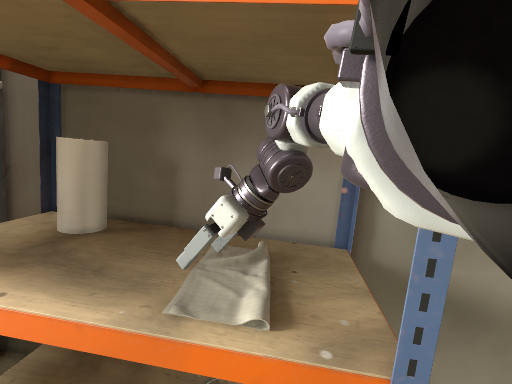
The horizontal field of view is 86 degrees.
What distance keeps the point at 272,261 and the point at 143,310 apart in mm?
294

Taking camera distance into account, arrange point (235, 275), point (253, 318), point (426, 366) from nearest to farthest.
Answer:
point (426, 366) < point (253, 318) < point (235, 275)

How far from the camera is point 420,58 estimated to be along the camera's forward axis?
0.244 ft

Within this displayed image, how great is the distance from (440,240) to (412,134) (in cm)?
24.9

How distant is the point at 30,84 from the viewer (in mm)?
808

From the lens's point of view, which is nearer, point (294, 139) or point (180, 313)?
point (294, 139)

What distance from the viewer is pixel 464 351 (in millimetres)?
730

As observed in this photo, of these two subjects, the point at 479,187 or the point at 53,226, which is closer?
the point at 479,187

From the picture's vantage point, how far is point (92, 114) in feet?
2.60

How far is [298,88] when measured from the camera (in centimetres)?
34.1

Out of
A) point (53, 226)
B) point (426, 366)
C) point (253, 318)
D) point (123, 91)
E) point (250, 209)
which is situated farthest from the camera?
point (123, 91)

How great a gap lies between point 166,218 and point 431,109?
2.614ft

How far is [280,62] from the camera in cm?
53.8

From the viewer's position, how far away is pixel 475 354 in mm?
727

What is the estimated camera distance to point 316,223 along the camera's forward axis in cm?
74.2

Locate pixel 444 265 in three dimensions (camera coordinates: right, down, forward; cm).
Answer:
(19.1, 7.5, 27.6)

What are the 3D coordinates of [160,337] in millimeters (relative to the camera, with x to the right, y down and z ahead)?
(-118, 180, 338)

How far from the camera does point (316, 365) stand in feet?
1.03

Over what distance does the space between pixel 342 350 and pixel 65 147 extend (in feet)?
2.28

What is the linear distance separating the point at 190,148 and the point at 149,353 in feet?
1.76

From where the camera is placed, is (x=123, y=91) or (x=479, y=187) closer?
(x=479, y=187)

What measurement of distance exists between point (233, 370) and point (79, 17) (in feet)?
1.80

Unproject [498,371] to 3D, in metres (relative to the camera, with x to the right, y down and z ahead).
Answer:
(0.645, 0.478, 0.724)
